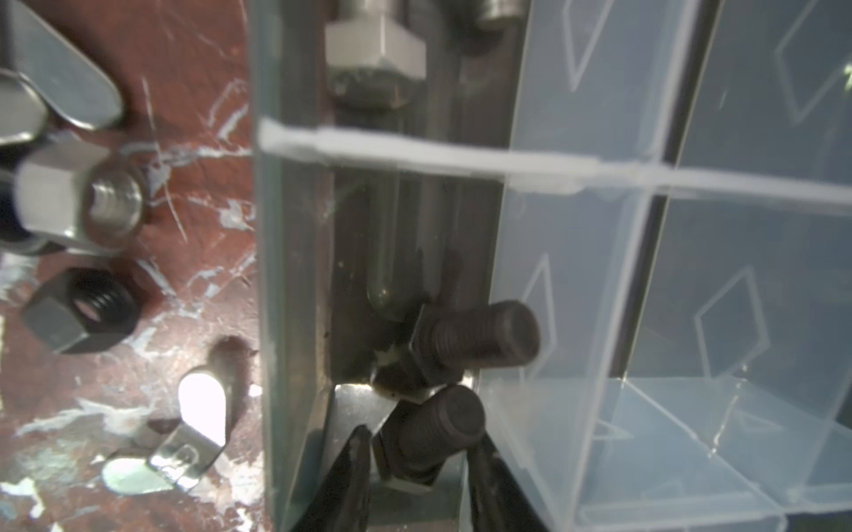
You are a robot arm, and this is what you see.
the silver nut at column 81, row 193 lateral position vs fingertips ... left: 8.1 cm
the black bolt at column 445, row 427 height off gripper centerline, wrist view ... up: 2.0 cm
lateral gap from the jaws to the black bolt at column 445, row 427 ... right: 0.6 cm
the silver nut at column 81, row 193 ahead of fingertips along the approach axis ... 0.7 cm
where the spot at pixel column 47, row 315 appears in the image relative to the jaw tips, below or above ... above
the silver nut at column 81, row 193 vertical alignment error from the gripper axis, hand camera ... up: 7.1 cm
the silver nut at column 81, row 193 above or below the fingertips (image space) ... above
